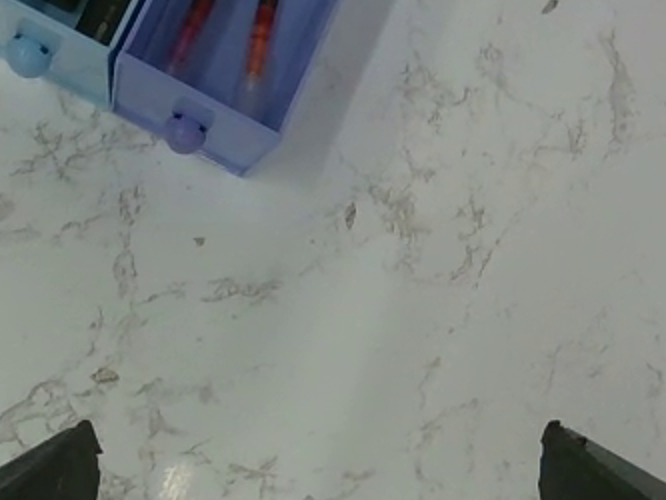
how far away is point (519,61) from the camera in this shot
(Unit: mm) ~459 mm
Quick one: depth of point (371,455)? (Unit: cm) ~40.6 cm
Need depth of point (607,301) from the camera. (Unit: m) ~0.453 m
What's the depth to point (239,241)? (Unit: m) ~0.404 m
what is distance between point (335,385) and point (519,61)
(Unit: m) ~0.213 m
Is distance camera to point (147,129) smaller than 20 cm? no
